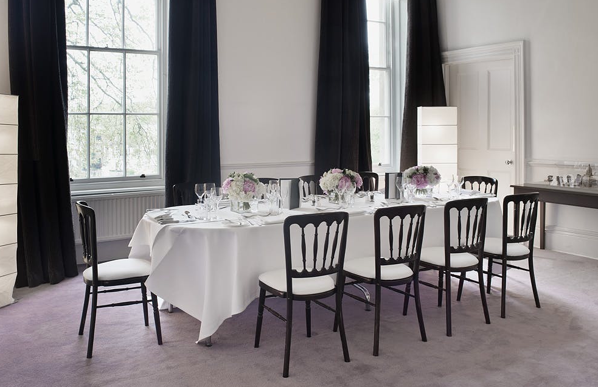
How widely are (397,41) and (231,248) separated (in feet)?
18.6

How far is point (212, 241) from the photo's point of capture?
3.59 m

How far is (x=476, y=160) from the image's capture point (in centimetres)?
773

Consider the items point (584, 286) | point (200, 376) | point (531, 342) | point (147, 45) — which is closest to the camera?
point (200, 376)

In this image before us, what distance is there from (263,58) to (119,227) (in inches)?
104

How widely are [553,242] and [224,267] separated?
4.80 meters

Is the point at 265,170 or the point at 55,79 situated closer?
the point at 55,79

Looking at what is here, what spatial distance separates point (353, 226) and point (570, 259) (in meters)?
3.39

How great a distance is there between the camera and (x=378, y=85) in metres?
8.33

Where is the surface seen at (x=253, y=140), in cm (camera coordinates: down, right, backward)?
(-64, -55, -684)

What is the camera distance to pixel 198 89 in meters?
6.22

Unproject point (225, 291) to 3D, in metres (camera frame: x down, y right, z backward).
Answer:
(0.64, -0.48, -3.64)

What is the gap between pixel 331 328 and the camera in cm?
403

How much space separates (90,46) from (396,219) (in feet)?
12.3

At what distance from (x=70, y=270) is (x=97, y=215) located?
2.06ft

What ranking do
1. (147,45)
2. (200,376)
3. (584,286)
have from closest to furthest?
1. (200,376)
2. (584,286)
3. (147,45)

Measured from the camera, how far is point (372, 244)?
4.31 m

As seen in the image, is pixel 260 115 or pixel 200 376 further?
pixel 260 115

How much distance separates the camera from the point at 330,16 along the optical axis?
7.25 metres

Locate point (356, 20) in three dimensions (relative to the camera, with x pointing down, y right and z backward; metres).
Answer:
(-2.25, 0.75, -7.44)

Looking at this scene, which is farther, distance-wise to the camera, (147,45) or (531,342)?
(147,45)

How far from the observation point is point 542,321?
4.22 meters

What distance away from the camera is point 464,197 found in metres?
5.07
